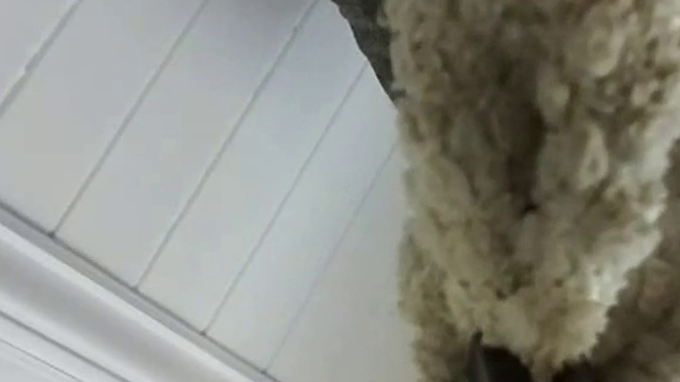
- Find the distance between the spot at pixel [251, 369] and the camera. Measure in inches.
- 34.4 inches
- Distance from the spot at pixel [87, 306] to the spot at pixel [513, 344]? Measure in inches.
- 25.1 inches
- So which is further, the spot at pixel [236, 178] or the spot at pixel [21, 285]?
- The spot at pixel [236, 178]
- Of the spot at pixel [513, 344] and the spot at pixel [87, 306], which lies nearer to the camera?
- The spot at pixel [513, 344]
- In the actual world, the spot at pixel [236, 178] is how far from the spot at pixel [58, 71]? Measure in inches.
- 7.4 inches
